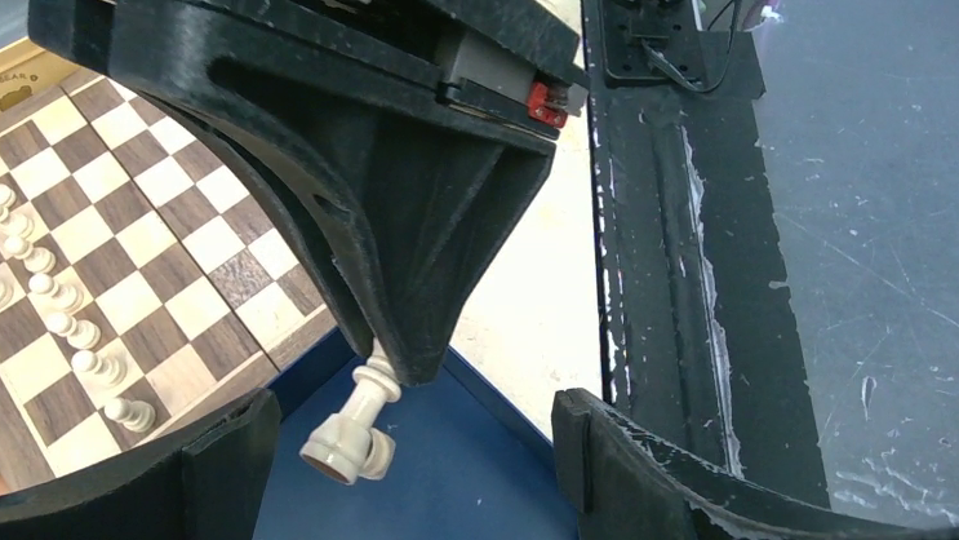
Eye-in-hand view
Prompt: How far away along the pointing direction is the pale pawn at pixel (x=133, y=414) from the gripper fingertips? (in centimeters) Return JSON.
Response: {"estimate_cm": 7.0}

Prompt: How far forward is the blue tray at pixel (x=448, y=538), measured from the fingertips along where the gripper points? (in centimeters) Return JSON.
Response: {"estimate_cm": 2.7}

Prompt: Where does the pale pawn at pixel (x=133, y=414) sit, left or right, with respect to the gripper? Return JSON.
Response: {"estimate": "left"}

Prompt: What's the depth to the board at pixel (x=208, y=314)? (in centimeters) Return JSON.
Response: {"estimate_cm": 31.7}

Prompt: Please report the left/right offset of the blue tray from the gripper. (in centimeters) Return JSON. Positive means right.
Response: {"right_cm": 0.6}

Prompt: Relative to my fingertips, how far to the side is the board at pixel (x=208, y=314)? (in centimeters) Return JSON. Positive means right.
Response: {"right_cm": -13.1}

